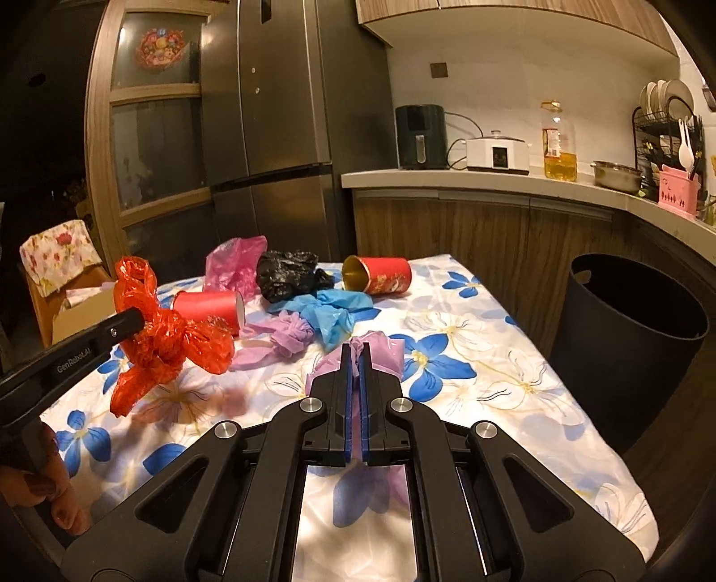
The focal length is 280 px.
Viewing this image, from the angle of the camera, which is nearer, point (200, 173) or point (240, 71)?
point (240, 71)

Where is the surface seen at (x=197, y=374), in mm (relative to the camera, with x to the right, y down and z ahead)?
(-167, 95, 243)

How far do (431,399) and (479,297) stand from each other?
0.234 metres

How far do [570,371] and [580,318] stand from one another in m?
0.064

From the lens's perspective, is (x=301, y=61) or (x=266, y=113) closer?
(x=301, y=61)

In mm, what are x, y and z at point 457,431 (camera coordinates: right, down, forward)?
(33, 47, 74)

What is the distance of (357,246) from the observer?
1.045 m

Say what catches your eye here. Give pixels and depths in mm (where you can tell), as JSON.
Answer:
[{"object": "fridge", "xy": [277, 112], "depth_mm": 798}, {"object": "blue bag", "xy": [331, 309]}, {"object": "floral tablecloth", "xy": [492, 358], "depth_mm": 243}, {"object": "kitchen counter", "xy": [492, 179], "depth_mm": 683}, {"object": "black trash bin", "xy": [626, 340]}, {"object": "pink bag", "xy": [235, 264], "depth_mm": 383}]

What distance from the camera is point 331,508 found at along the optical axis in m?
0.130

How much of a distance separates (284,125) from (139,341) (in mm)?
893

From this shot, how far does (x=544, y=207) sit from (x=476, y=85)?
0.806 m

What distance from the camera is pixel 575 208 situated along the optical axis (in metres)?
0.584

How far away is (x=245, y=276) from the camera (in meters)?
0.396

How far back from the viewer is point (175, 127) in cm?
98.8

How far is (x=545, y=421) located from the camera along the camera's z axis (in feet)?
0.524

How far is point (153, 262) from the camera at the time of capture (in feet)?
3.404

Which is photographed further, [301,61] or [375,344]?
[301,61]

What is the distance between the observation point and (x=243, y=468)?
2.49 inches
